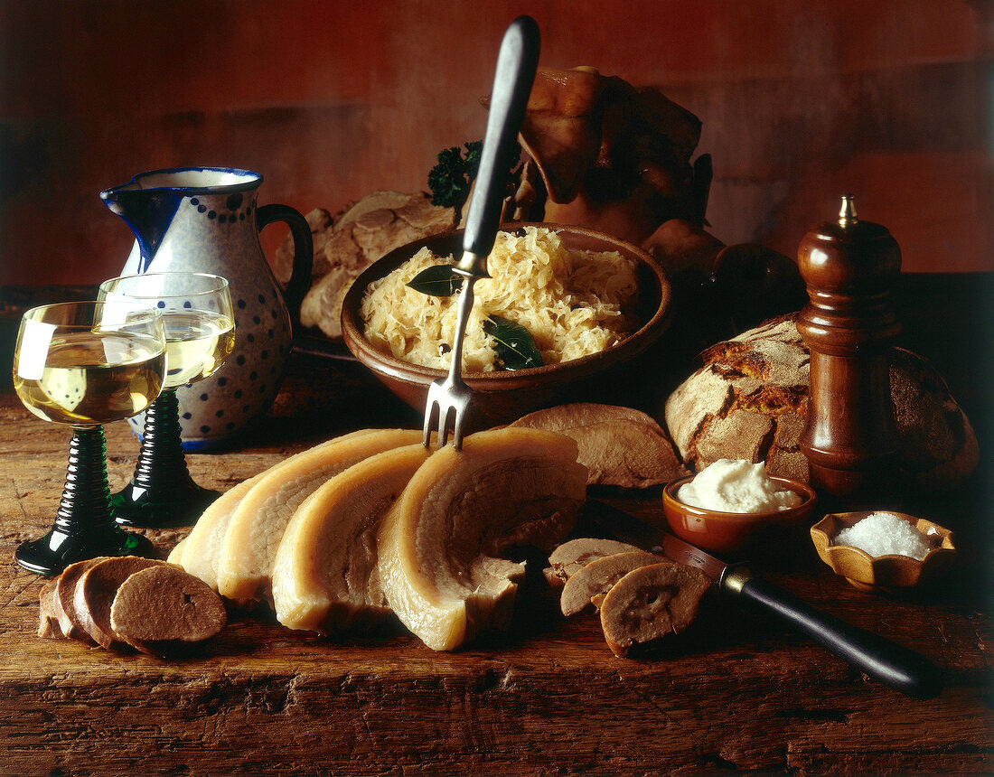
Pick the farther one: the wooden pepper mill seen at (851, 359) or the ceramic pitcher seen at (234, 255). the ceramic pitcher
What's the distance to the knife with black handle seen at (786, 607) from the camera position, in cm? 73.7 centimetres
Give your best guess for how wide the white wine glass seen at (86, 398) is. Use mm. 67 millimetres
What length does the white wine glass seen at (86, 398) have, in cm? 14.6 centimetres
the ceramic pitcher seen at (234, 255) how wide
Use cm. 13.2 centimetres
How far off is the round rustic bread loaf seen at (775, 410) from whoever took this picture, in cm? 90.3 centimetres
